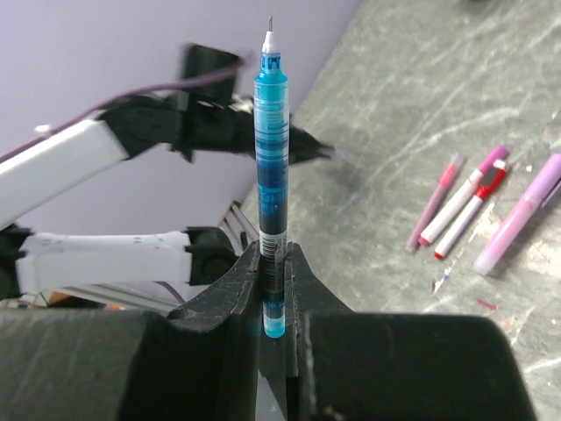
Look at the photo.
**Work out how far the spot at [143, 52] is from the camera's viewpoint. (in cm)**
63.2 centimeters.

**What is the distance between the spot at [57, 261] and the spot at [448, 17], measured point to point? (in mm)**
About 608 millimeters, straight-line.

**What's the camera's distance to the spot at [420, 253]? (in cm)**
Maybe 36.8 centimeters.

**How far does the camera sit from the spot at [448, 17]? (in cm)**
Close to 48.4 centimeters.

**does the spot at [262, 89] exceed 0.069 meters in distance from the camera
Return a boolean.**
True

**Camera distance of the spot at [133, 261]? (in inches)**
Maybe 17.3 inches.

